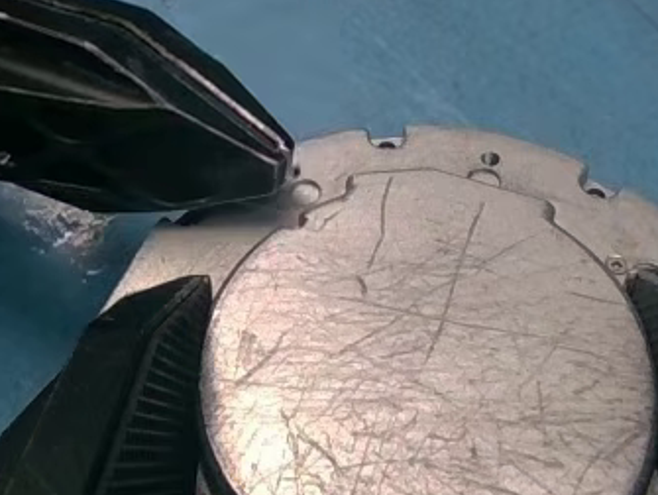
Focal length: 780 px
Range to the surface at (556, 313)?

It's about 9.6cm away.

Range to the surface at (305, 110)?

It's about 17.4cm away.

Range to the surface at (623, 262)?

It's about 10.5cm away.

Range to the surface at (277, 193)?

It's about 11.3cm away.

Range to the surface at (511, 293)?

It's about 9.8cm away.

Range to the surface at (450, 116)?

It's about 17.3cm away.

